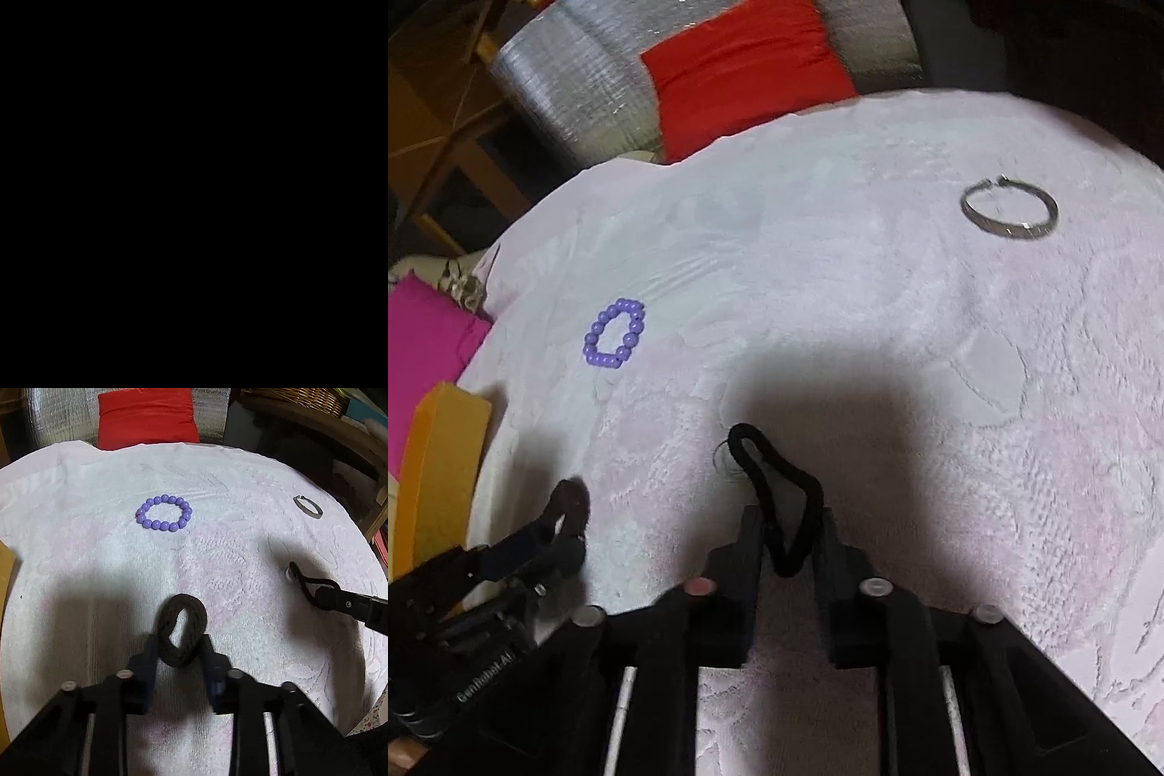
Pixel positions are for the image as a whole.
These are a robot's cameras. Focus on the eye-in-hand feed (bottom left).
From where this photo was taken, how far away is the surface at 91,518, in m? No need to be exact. 0.19 m
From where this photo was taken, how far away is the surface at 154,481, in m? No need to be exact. 0.25 m
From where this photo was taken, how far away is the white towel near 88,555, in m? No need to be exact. 0.16 m
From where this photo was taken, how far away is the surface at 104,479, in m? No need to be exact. 0.26 m
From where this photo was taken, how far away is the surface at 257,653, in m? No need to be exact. 0.13 m
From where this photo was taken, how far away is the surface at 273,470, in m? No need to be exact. 0.37 m
